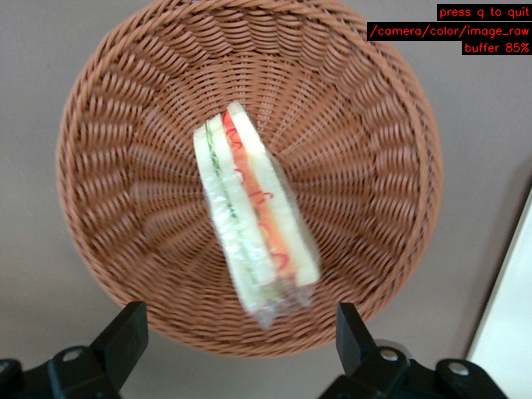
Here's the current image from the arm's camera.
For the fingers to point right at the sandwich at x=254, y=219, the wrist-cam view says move up.
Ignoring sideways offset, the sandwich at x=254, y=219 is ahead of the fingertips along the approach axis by 4.7 cm.
